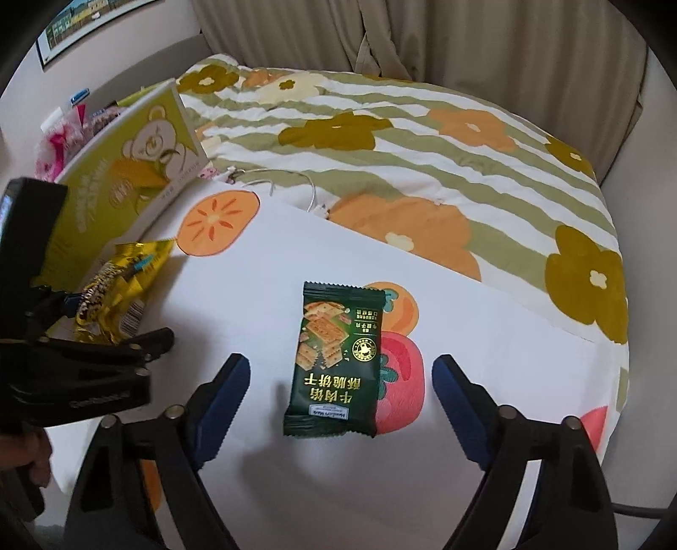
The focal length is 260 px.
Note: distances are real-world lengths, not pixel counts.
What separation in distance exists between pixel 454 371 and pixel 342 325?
0.07 metres

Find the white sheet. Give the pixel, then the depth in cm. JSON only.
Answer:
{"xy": [466, 305], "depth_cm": 15.3}

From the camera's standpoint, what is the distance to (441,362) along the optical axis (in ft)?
0.34

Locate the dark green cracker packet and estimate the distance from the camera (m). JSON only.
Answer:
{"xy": [334, 360], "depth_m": 0.135}

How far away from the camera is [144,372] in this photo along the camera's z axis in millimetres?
93

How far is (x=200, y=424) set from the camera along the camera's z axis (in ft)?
0.21

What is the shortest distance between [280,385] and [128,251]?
168 mm

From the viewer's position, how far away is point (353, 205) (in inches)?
17.15

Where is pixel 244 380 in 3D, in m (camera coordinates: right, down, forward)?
(-0.043, 0.041, 0.107)

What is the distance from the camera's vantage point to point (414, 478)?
0.11 metres

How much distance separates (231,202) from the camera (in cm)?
21.4

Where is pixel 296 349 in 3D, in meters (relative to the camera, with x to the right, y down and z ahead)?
(-0.023, 0.033, 0.138)

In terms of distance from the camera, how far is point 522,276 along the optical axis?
0.35 meters

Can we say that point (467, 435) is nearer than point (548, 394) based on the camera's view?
Yes

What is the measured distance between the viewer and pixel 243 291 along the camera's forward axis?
170mm

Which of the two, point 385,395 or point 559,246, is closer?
point 385,395

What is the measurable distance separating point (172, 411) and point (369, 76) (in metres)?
1.11

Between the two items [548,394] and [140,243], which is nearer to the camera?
[548,394]

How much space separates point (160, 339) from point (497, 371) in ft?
0.68
